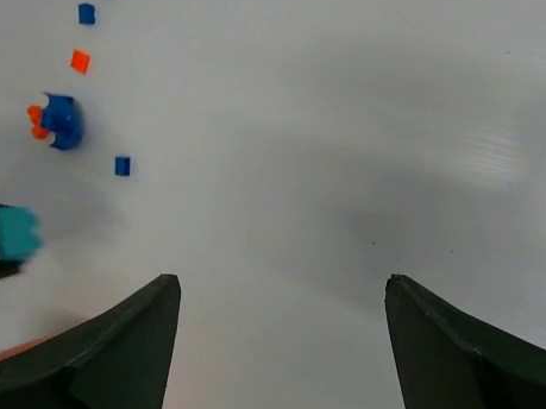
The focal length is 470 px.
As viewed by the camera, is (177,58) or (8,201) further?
(8,201)

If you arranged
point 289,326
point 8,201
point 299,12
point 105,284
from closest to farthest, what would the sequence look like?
point 299,12 → point 289,326 → point 105,284 → point 8,201

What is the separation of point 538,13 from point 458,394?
22.9cm

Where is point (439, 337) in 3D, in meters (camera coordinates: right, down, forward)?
(0.035, 0.028, 0.097)

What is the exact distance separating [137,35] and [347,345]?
0.928ft

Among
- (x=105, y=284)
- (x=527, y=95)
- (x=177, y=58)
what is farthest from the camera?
(x=105, y=284)

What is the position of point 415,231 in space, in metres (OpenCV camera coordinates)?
(0.087, 0.016, 0.281)

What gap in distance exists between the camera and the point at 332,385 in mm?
319

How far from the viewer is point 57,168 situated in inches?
17.11

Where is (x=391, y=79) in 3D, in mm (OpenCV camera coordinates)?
(71, -75, 279)

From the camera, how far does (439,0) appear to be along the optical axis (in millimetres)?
262

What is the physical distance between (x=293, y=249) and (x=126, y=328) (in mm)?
228

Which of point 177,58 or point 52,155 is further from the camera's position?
point 52,155

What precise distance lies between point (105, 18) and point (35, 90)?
0.108 meters

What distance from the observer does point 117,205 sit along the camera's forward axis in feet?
1.319

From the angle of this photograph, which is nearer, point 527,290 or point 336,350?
point 527,290

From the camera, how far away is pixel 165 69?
0.362 metres

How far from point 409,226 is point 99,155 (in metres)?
0.269

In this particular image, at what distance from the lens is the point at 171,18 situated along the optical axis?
355 mm

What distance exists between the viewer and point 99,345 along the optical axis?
0.089 meters

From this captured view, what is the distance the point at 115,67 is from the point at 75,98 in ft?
0.180

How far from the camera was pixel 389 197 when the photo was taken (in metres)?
0.287

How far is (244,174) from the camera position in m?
0.336
